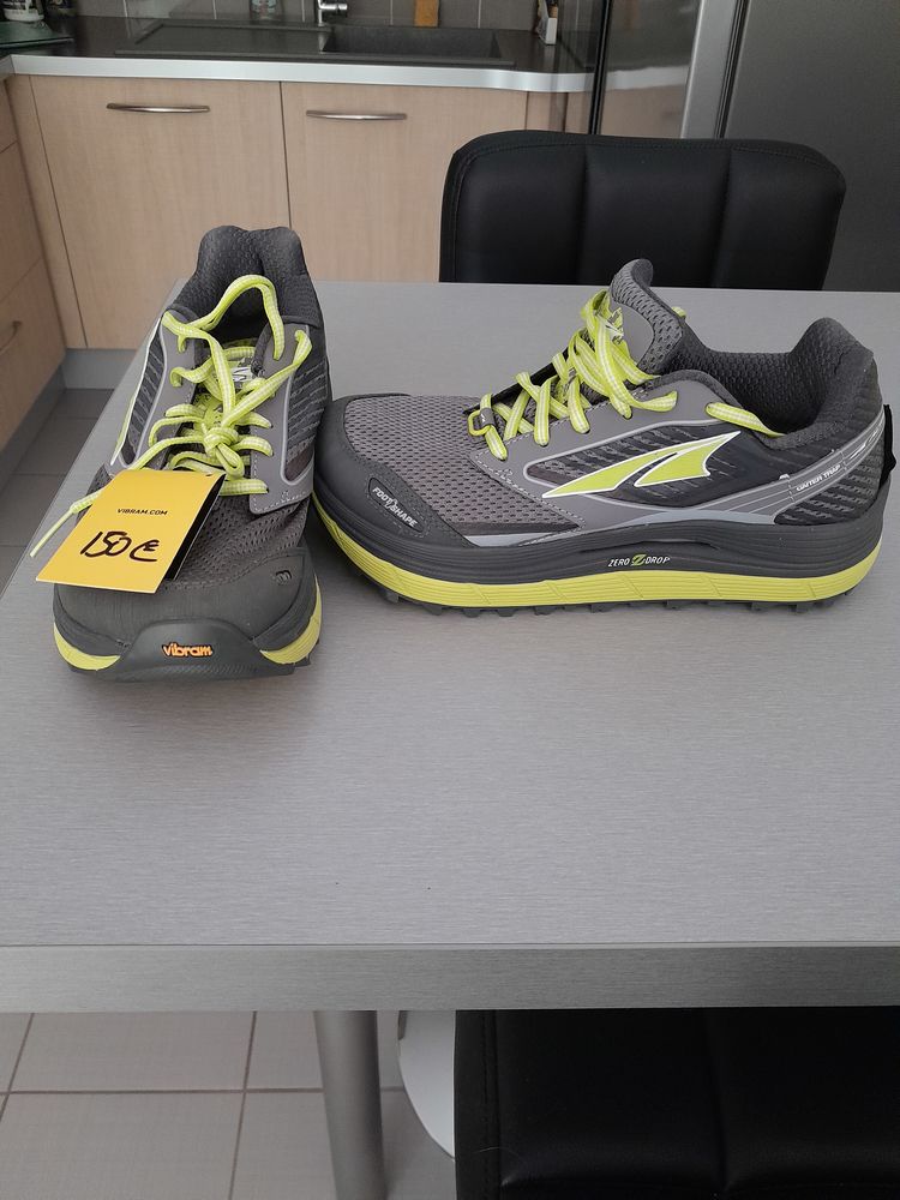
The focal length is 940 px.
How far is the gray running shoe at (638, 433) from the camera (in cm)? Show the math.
Opposite edges: (316, 440), (893, 426)
Actual span across the line of sight ≈ 27.8 cm
Span in the image = √((893 − 316)² + (440 − 426)²) = 577 px
Distance = focal length × actual span / span in the image = 940 × 27.8 / 577 = 45.3 cm
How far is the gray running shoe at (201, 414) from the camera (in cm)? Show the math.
Opposite edges: (209, 230), (186, 677)
Actual span across the line of sight ≈ 22.6 cm
Span in the image = √((209 − 186)² + (677 − 230)²) = 448 px
Distance = focal length × actual span / span in the image = 940 × 22.6 / 448 = 47.4 cm
